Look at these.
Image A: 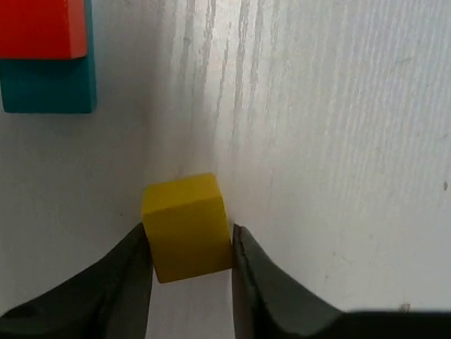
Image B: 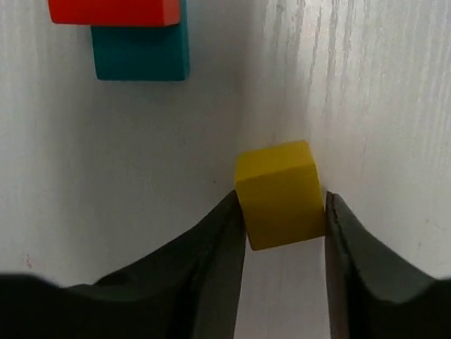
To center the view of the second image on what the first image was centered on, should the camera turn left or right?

right

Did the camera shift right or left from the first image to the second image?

left

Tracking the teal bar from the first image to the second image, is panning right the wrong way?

no

